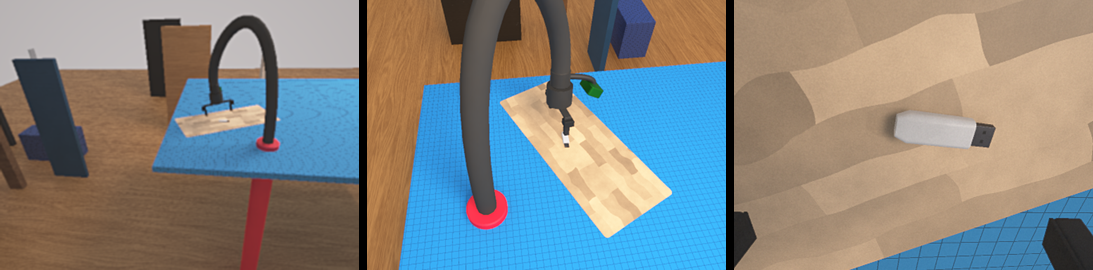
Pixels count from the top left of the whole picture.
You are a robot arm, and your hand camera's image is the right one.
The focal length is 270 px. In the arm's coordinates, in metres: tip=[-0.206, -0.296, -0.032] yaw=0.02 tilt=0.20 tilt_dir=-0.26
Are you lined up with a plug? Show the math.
Plug: at (942, 130)
Where the gripper would land: (888, 153)
Error right in the picture ≈ 0.026 m
Error up in the picture ≈ 0.016 m
Picture right, in the arm's axes = (cos(yaw), sin(yaw)) = (cos(0.02), sin(0.02)) = (1.000, 0.020)
Picture up, in the arm's axes = (-sin(yaw), cos(yaw)) = (-0.020, 1.000)
Move = error right × picture right + error up × picture up = 0.026 × (1.000, 0.020) + 0.016 × (-0.020, 1.000) = (0.026, 0.017) m
Goal = tip + move = (-0.206, -0.296) + (0.026, 0.017) = (-0.180, -0.279) m
Distance to move = √(0.026² + 0.017²) = 0.031 m
Lined up (within 0.02 m)? 0.031 ≥ 0.02, so no
